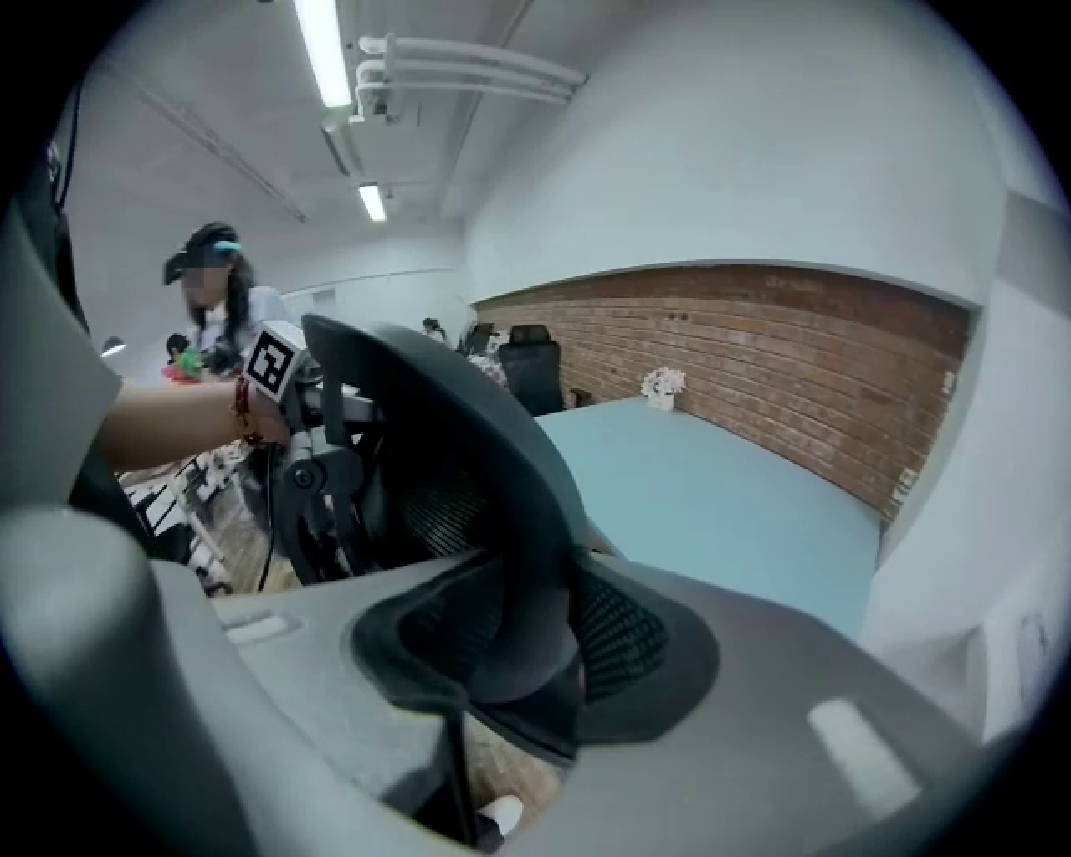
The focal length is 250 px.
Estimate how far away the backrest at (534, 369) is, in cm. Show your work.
Real span ≈ 45.6 cm
Endpoints: (505, 372), (559, 368)
Span in pixels = √((559 − 505)² + (372 − 368)²) = 54 px
Depth = focal length × real span / span in pixels = 250 × 45.6 / 54 = 211.1 cm
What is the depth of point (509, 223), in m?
2.22
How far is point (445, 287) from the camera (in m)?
4.44
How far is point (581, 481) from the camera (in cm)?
71.9
